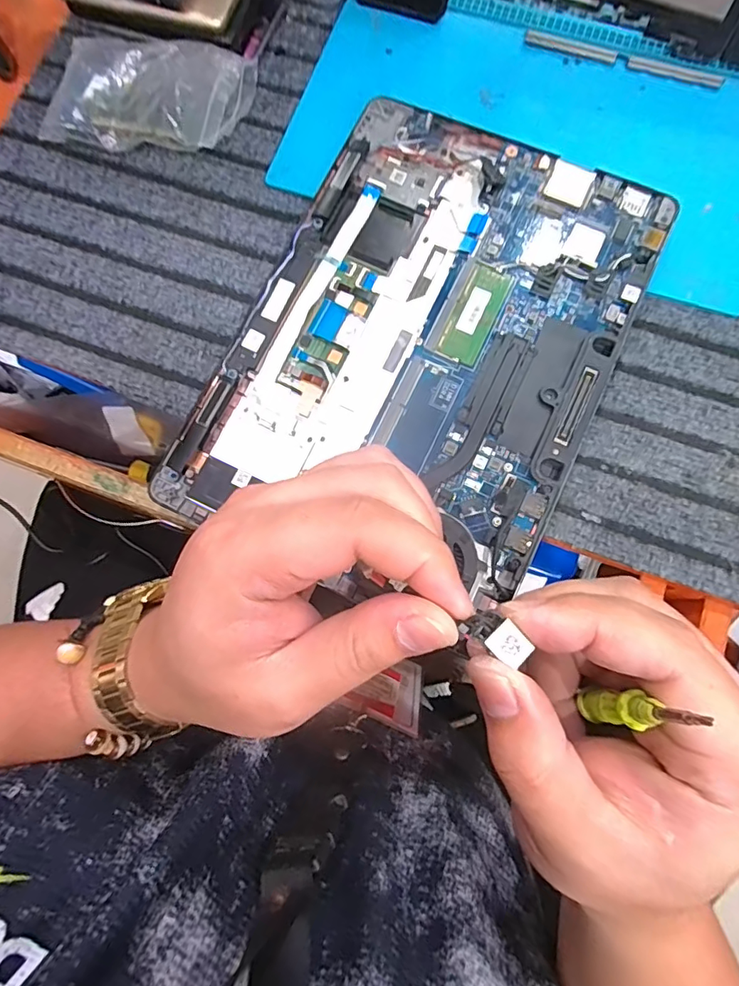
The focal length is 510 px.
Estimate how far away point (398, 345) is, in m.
0.326
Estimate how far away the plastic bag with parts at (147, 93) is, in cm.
37.5
